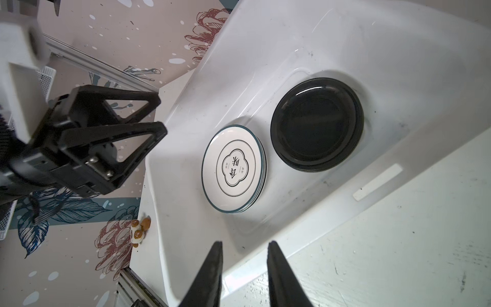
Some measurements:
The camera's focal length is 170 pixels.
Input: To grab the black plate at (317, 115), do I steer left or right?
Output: right
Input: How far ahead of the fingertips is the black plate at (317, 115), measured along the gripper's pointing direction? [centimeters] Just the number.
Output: 23.1
